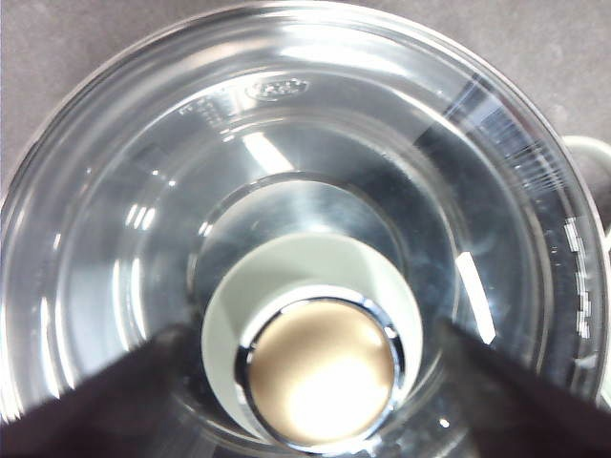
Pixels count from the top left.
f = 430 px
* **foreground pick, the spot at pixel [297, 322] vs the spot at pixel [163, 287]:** The spot at pixel [297, 322]
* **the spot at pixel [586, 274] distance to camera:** 18.0 cm
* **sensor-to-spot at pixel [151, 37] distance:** 15.5 cm
